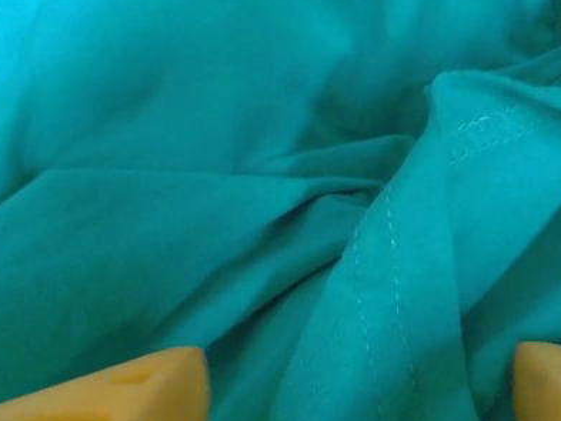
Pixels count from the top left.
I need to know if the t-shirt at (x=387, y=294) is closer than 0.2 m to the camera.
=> Yes.
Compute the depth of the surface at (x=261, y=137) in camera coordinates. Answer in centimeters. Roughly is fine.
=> Roughly 18 cm from the viewpoint.
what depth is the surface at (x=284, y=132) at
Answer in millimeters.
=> The camera is 176 mm from the surface at (x=284, y=132).
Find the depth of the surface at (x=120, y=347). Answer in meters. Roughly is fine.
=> Looks like 0.13 m.
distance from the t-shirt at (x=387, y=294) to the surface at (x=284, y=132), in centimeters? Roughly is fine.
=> Around 9 cm.
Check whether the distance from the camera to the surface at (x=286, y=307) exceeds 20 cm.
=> No.
